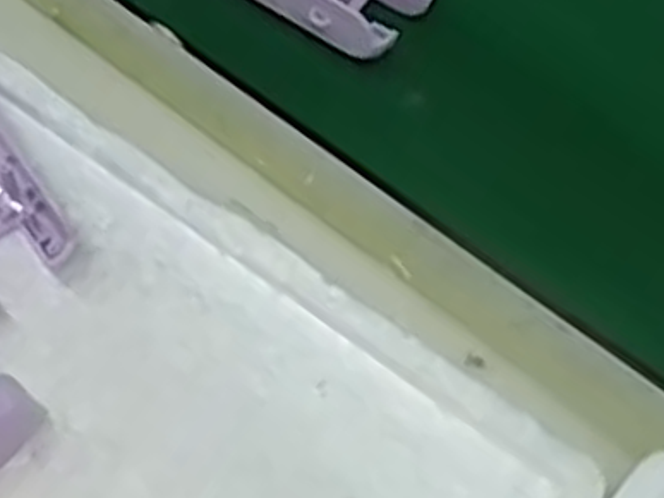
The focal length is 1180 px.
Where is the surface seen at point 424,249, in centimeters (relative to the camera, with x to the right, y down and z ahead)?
(3.1, 0.1, 40.2)

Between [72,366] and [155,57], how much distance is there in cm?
14.2

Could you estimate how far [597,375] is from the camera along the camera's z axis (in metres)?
0.381

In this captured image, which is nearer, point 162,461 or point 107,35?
point 162,461

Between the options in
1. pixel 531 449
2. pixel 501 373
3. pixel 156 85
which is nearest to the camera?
pixel 531 449

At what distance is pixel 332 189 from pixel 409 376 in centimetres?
8.6

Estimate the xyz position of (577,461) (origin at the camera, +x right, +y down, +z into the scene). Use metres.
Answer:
(0.069, 0.060, 0.336)

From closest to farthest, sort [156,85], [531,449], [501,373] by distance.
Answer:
1. [531,449]
2. [501,373]
3. [156,85]

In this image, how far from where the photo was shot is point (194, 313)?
0.368 metres

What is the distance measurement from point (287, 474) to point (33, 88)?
160 mm

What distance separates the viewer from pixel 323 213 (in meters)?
0.411

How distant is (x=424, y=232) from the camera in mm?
405

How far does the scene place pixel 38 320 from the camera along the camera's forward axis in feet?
1.202

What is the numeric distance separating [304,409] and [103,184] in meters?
0.104

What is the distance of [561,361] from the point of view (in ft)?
1.256

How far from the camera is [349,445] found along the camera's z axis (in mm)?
346

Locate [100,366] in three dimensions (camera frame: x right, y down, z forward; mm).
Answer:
(-71, 36, 359)

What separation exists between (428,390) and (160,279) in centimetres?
9.2

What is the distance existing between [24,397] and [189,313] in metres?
0.059

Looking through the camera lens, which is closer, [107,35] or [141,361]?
[141,361]

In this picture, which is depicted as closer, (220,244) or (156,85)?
(220,244)

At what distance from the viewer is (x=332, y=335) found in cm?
36.2

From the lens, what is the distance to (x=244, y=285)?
371mm
